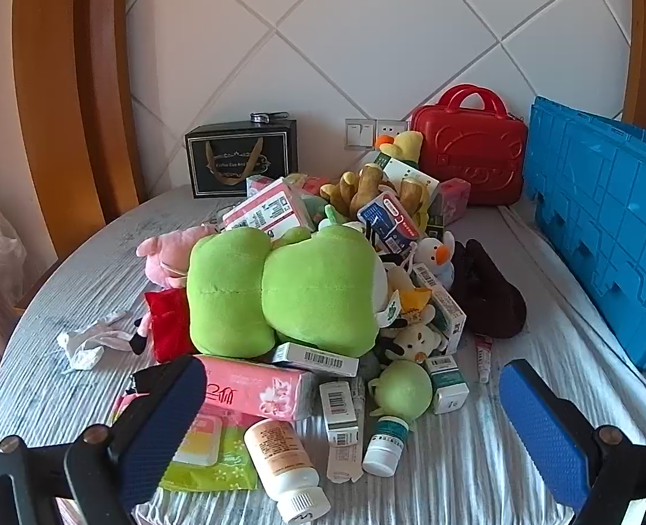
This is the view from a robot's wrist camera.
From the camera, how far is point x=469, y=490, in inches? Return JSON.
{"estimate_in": 10.7}
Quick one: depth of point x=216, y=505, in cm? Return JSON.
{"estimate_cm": 27.0}
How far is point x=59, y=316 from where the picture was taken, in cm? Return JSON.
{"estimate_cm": 50.0}
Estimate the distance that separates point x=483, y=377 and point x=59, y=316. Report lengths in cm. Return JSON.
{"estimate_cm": 67.8}
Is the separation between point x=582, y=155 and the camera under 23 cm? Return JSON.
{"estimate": false}
